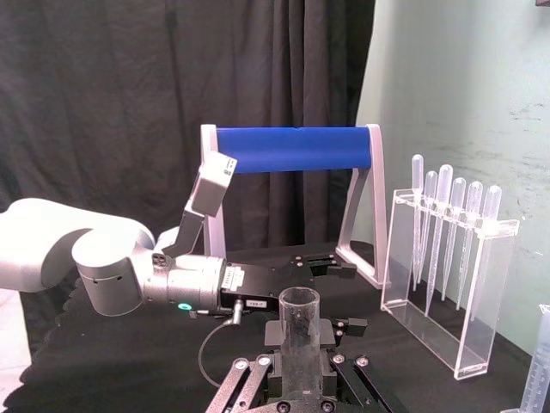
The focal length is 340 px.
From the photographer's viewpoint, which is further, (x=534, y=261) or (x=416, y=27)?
(x=416, y=27)

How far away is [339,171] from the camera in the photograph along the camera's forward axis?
86.1cm

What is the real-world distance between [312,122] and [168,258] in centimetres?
60.4

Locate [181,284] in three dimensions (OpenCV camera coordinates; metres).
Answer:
(-0.095, 0.071, 0.332)

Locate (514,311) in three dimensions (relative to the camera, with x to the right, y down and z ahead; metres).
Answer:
(0.505, 0.214, 0.718)

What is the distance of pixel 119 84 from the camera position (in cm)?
101.9

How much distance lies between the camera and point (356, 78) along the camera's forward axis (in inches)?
41.01

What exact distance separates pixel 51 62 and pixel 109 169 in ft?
1.119

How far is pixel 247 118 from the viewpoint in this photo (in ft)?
3.445

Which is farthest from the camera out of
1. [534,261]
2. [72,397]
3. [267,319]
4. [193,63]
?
[193,63]

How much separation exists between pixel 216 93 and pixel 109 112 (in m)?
0.334

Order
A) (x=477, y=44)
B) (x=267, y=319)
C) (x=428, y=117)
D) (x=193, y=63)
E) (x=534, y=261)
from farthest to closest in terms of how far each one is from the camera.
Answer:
(x=193, y=63)
(x=428, y=117)
(x=477, y=44)
(x=534, y=261)
(x=267, y=319)

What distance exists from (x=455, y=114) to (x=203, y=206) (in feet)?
2.611

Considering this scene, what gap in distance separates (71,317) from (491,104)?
0.899 meters

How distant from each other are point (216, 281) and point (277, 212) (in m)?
0.687

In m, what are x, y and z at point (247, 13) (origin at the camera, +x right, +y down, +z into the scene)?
(-0.092, -0.576, 0.975)

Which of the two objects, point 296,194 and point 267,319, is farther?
point 296,194

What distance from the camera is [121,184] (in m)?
1.105

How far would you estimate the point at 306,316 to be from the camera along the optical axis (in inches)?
5.60

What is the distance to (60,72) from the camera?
998 millimetres

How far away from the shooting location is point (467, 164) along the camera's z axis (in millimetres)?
814

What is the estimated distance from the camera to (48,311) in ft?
4.484

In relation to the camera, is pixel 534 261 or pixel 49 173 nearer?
pixel 534 261
